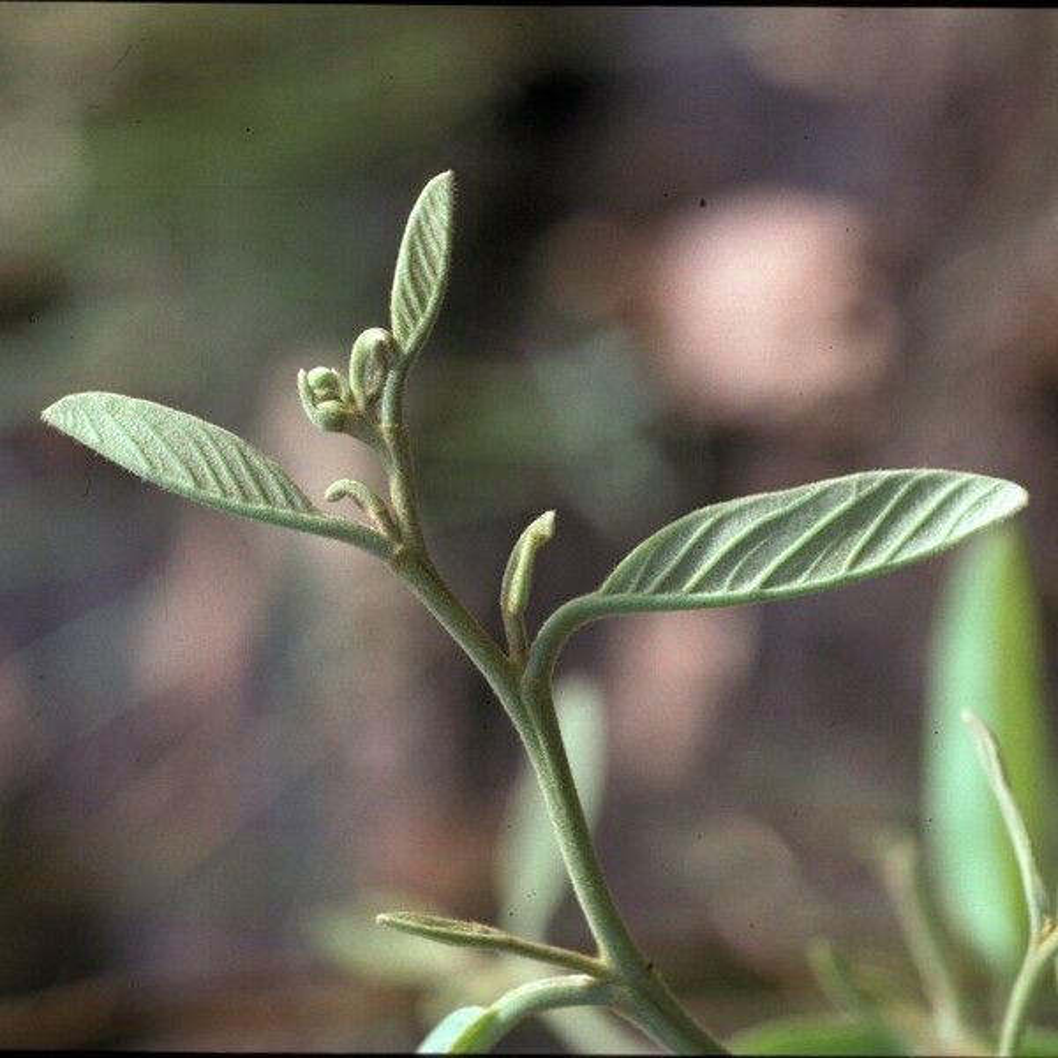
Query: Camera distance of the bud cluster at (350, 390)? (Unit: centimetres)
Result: 17.2
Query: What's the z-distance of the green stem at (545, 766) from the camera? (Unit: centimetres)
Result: 17.9
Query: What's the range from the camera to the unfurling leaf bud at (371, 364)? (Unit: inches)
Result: 6.7
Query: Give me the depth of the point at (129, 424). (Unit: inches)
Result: 6.7
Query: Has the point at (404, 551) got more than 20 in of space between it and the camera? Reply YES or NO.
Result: NO
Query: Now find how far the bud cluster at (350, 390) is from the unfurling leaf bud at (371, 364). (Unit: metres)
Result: 0.003
